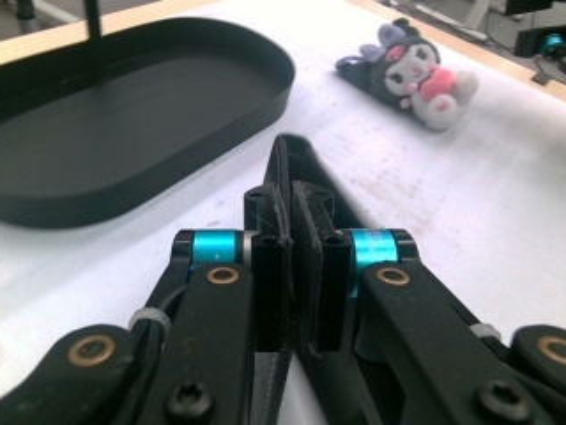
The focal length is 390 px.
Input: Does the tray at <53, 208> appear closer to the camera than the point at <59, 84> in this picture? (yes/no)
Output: Yes.
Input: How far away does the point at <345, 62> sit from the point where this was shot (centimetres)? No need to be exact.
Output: It's 42 centimetres away.
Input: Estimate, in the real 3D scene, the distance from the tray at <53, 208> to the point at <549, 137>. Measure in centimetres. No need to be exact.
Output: Roughly 48 centimetres.
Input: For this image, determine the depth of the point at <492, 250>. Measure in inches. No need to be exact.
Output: It's about 12 inches away.
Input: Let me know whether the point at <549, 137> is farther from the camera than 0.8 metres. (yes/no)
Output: No.
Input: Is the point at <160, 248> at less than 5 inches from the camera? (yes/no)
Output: No.
